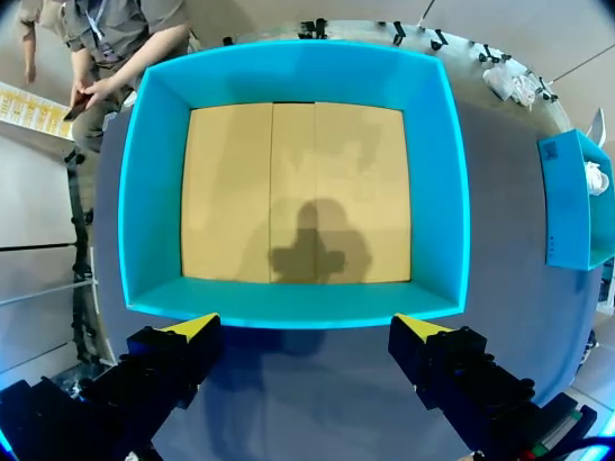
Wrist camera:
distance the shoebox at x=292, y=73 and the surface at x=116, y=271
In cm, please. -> 45.3 cm
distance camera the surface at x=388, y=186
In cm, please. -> 33.7 cm
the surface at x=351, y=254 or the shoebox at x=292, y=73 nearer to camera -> the shoebox at x=292, y=73
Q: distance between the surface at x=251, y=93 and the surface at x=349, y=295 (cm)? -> 31.3 cm
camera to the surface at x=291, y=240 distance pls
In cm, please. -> 33.7 cm
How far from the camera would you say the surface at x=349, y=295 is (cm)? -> 28.2 cm
